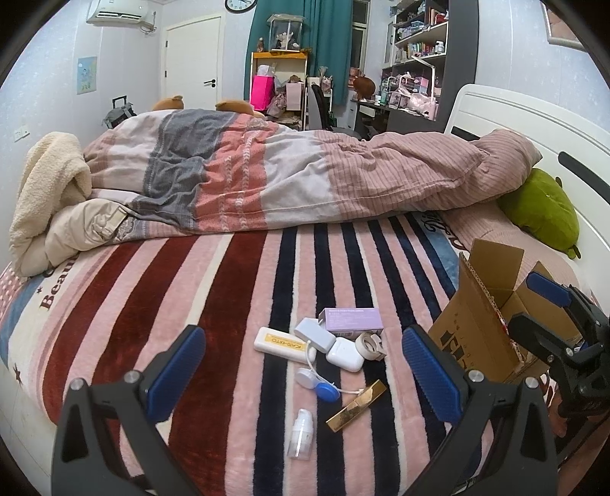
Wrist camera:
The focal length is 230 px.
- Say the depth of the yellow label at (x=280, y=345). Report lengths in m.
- Its depth is about 0.29 metres.
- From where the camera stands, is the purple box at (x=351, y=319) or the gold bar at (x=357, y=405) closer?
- The gold bar.
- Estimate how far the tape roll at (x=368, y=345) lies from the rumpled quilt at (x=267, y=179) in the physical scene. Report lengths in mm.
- Roughly 392 millimetres.
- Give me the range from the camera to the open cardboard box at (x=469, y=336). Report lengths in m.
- The open cardboard box at (x=469, y=336) sits about 0.22 metres away.
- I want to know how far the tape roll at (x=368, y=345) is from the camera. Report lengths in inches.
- The tape roll at (x=368, y=345) sits about 11 inches away.
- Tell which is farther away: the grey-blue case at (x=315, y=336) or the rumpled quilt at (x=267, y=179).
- The rumpled quilt is the farther one.
